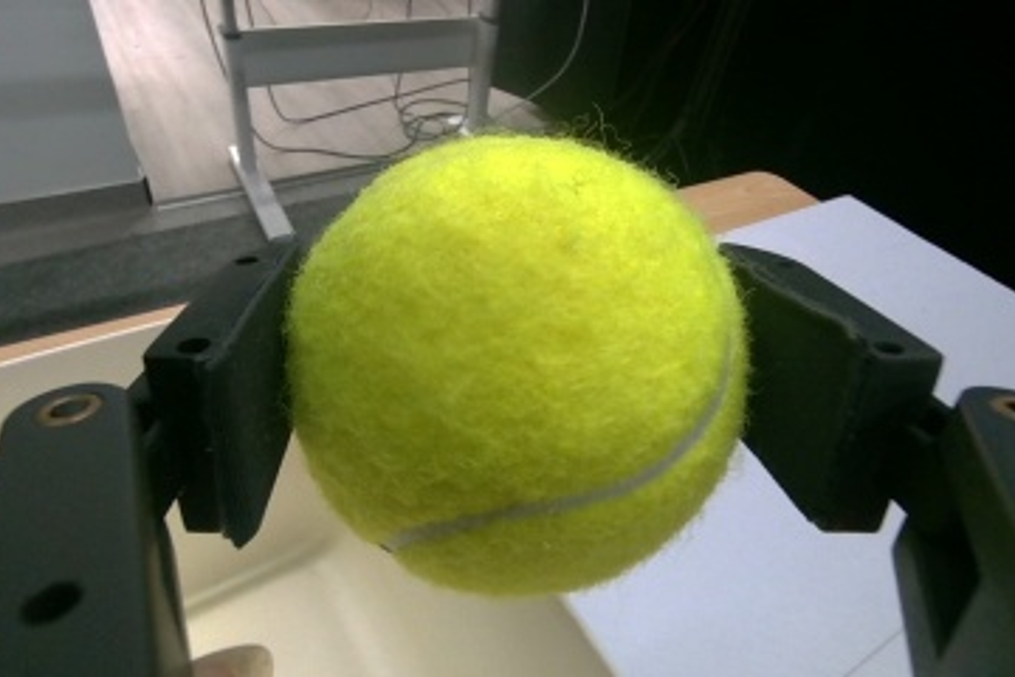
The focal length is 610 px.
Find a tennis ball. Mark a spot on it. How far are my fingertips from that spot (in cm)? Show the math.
Where the fingertips would meet: pixel (494, 312), depth ≈ 10.8 cm
Tennis ball: pixel (514, 362), depth ≈ 7.8 cm
Ahead = object depth − fingertip depth = 7.8 − 10.8 = -3.0 cm
Right of the fingertips ≈ 0.1 cm
Down from the fingertips ≈ 0.8 cm
Straight-line distance = √(ahead² + right² + down²) = √((-3.0)² + 0.1² + 0.8²) = 3.1 cm
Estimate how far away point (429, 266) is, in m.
0.081
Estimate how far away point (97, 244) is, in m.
1.537
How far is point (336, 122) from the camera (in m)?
2.206
